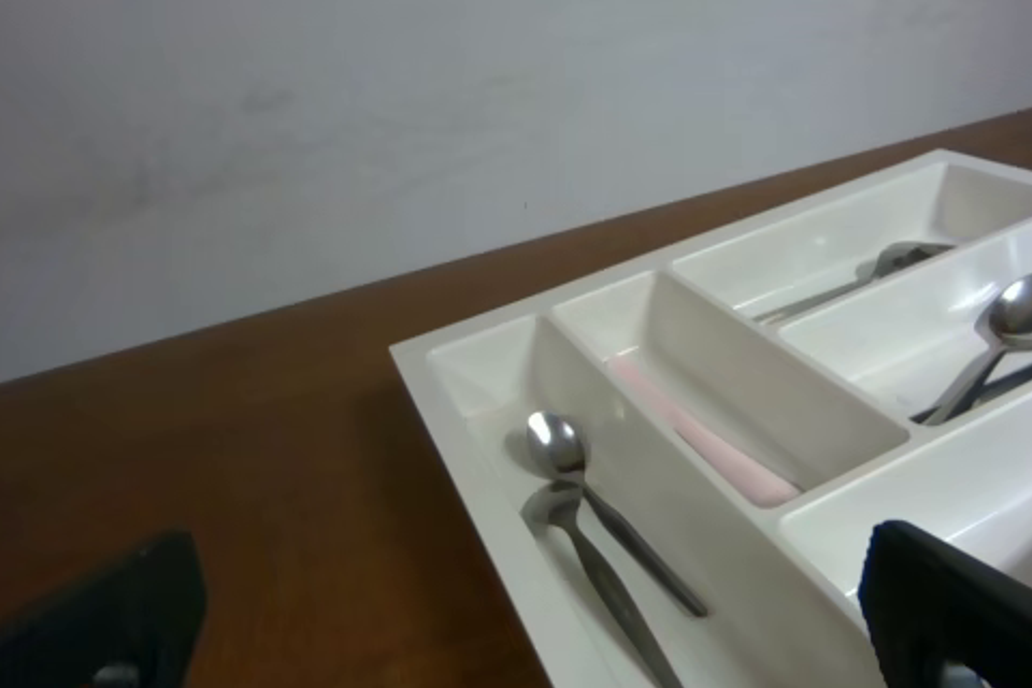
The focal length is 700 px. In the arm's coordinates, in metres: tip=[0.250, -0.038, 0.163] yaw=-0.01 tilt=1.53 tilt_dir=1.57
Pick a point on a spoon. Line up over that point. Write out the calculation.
Spoon: pixel (551, 435)
Spot straight below the gripper: below the image
Gap right in the image ≈ -0.019 m
Gap up in the image ≈ 0.222 m
Image right, in the arm's axes = (cos(yaw), sin(yaw)) = (cos(-0.01), sin(-0.01)) = (1.000, -0.010)
Image up, in the arm's axes = (-sin(yaw), cos(yaw)) = (0.010, 1.000)
Move = gap right × image right + gap up × image up = -0.019 × (1.000, -0.010) + 0.222 × (0.010, 1.000) = (-0.017, 0.222) m
Goal = tip + move = (0.250, -0.038) + (-0.017, 0.222) = (0.233, 0.184) m
Distance to move = √((-0.017)² + 0.222²) = 0.223 m
Lined up to begin with (within 0.02 m)? 0.223 ≥ 0.02, so no
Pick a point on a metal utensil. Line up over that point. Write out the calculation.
Metal utensil: pixel (551, 506)
Spot straight below the gripper: below the image
Gap right in the image ≈ -0.021 m
Gap up in the image ≈ 0.180 m
Image right, in the arm's axes = (cos(yaw), sin(yaw)) = (cos(-0.01), sin(-0.01)) = (1.000, -0.010)
Image up, in the arm's axes = (-sin(yaw), cos(yaw)) = (0.010, 1.000)
Move = gap right × image right + gap up × image up = -0.021 × (1.000, -0.010) + 0.180 × (0.010, 1.000) = (-0.019, 0.180) m
Goal = tip + move = (0.250, -0.038) + (-0.019, 0.180) = (0.231, 0.142) m
Distance to move = √((-0.019)² + 0.180²) = 0.181 m
Lined up to begin with (within 0.02 m)? 0.181 ≥ 0.02, so no
